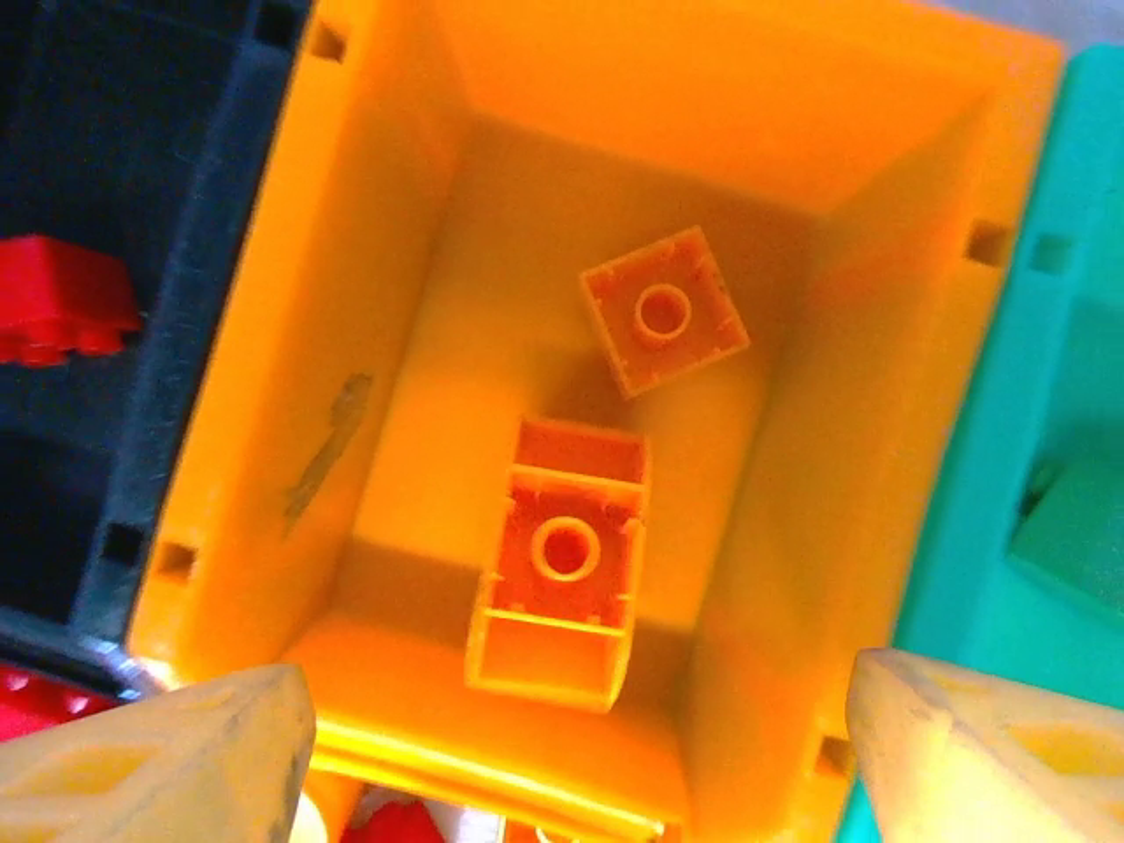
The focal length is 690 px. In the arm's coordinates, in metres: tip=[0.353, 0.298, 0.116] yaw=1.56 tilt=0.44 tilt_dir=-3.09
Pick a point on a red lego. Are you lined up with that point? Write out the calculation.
Red lego: pixel (64, 290)
Spot straight below the gripper: (585, 596)
Error right in the picture ≈ -0.122 m
Error up in the picture ≈ 0.071 m
Picture right, in the arm's axes = (cos(yaw), sin(yaw)) = (cos(1.56), sin(1.56)) = (0.011, 1.000)
Picture up, in the arm's axes = (-sin(yaw), cos(yaw)) = (-1.000, 0.011)
Move = error right × picture right + error up × picture up = -0.122 × (0.011, 1.000) + 0.071 × (-1.000, 0.011) = (-0.072, -0.121) m
Target = tip + move = (0.353, 0.298) + (-0.072, -0.121) = (0.281, 0.177) m
Distance to move = √((-0.072)² + (-0.121)²) = 0.141 m
Lined up (within 0.02 m)? 0.141 ≥ 0.02, so no
